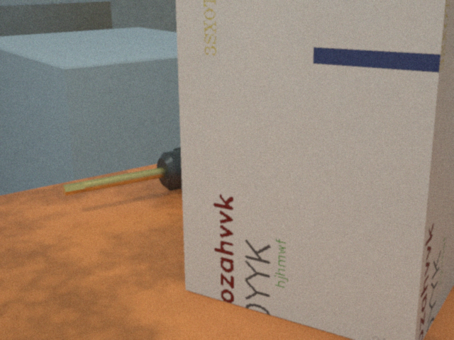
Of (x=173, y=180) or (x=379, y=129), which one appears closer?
(x=379, y=129)

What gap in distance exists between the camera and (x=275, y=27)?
0.637 ft

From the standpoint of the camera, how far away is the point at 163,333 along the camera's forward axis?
215 millimetres

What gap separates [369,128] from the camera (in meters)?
0.19

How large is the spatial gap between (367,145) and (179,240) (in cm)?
12.5

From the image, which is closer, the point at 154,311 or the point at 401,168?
the point at 401,168

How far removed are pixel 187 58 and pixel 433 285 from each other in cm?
11.1

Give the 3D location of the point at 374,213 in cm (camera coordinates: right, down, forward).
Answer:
(4.5, 1.3, 19.3)

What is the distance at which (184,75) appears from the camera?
21.7 cm

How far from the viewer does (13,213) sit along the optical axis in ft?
1.06

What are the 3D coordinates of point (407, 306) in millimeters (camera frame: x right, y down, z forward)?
(56, 42, 196)

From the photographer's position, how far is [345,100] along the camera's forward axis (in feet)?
0.62

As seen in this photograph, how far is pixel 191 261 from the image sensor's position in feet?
0.78

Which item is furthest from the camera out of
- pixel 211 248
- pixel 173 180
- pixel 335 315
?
pixel 173 180

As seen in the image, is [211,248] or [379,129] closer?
[379,129]

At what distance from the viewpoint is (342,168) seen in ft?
0.64

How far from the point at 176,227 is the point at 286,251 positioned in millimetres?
99

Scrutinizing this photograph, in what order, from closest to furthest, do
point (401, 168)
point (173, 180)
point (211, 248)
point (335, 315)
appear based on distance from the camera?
1. point (401, 168)
2. point (335, 315)
3. point (211, 248)
4. point (173, 180)

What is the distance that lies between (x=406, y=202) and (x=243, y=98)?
0.199ft

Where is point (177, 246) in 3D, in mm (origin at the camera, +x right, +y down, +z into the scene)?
(-22, 34, 282)

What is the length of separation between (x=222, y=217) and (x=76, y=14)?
9.937ft

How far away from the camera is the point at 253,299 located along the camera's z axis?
227 millimetres

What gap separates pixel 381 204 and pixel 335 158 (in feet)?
0.06
